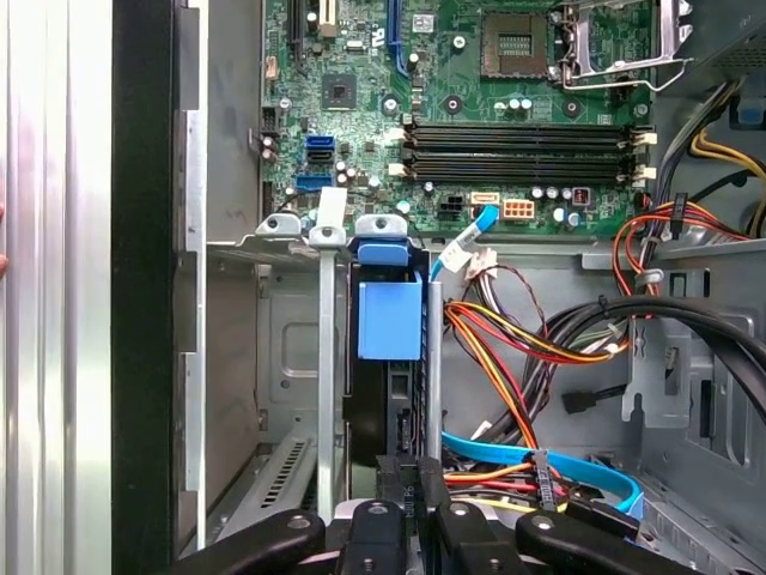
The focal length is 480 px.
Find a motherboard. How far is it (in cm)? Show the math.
Position in the image: (429, 107)
Edge pixels: (261, 118), (650, 118)
Size in pixels = 650 - 261 = 389 px
Real size: about 24.3 cm
Distance = focal length * real size / size in pixels = 480 * 24.3 / 389 = 30.0 cm
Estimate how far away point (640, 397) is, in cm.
26.0
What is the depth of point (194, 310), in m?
0.150
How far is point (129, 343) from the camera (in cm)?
14.3
